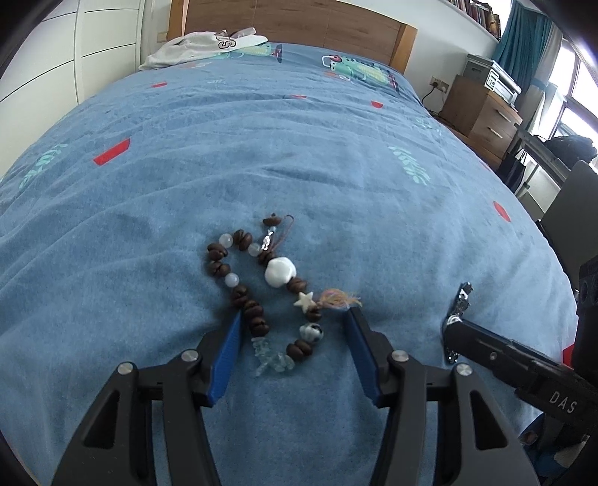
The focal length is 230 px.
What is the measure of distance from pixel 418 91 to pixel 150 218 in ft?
6.102

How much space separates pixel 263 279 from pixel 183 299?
0.137 ft

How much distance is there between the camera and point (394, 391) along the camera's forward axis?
0.060 m

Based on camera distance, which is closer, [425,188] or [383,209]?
[383,209]

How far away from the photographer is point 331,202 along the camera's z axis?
6.34 inches

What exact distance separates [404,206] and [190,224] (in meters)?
0.169

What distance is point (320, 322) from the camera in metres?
0.106

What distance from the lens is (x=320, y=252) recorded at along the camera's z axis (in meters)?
0.131

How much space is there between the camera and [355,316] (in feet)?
0.332

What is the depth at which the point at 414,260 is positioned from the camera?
0.143 meters

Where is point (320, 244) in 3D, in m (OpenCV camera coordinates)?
(0.014, -0.004, 0.134)

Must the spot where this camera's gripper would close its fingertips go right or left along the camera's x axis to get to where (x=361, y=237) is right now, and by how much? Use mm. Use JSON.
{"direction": "right", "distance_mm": 43}

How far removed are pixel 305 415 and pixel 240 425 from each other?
2.8 cm

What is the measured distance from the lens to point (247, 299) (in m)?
0.106

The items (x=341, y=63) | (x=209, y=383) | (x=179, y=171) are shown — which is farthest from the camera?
(x=341, y=63)

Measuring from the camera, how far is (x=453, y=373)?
2.37 inches

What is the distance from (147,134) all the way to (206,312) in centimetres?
21.7

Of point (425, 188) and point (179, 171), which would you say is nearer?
point (179, 171)

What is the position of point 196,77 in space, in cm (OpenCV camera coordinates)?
(-25.5, -44.4, 41.9)

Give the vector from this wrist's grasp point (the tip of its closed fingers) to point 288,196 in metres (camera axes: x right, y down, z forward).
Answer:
(-0.005, -0.073, 0.025)

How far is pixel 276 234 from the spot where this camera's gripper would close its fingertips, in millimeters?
46

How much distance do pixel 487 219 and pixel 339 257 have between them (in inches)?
9.96

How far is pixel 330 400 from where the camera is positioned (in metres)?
0.084

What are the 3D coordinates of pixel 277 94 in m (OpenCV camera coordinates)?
(-0.033, -0.275, 0.331)

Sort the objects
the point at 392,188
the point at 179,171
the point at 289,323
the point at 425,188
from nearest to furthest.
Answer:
1. the point at 289,323
2. the point at 179,171
3. the point at 392,188
4. the point at 425,188

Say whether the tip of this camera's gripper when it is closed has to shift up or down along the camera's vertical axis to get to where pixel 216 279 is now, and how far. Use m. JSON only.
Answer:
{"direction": "up", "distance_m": 0.021}

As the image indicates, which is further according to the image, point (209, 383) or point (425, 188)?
point (425, 188)
